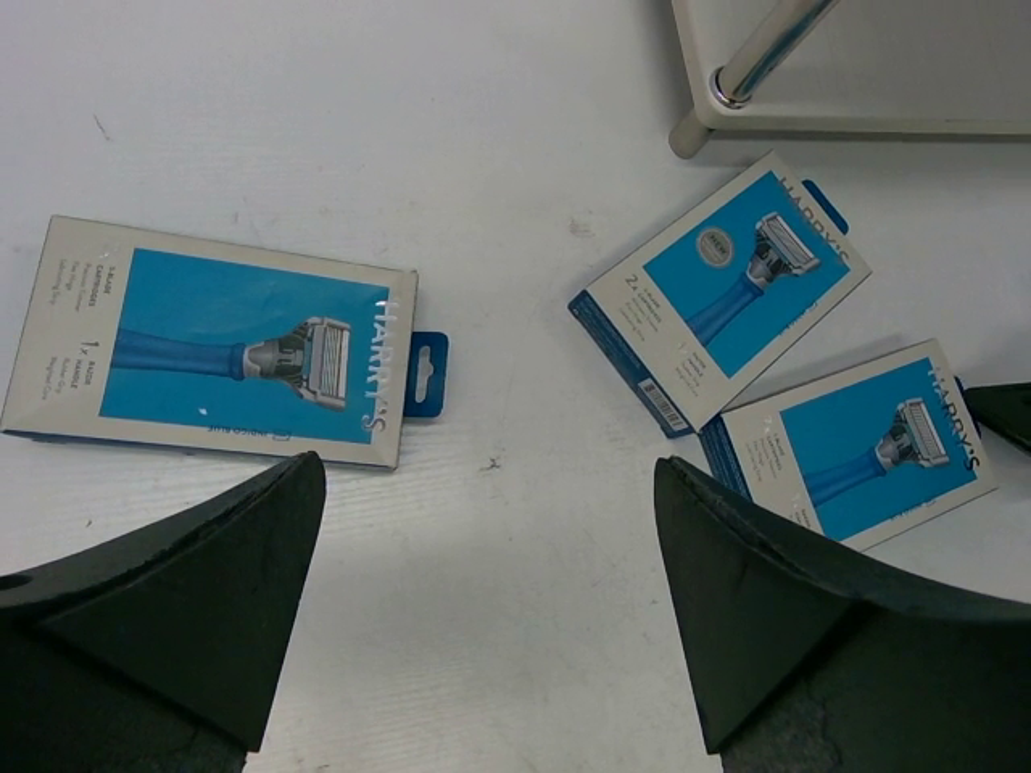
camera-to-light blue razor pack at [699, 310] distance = 15.8 inches
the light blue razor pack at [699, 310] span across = 4.3 inches
